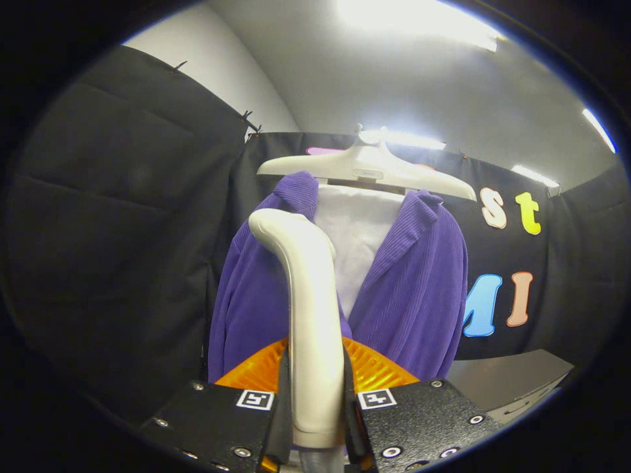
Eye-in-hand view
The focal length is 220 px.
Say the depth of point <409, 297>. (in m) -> 0.245 metres
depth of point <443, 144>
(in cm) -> 238.0 centimetres
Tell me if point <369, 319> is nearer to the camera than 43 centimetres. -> yes
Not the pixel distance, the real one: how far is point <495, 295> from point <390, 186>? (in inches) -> 32.3 inches
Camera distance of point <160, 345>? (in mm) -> 555 millimetres
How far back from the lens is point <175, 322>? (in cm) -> 63.1 centimetres
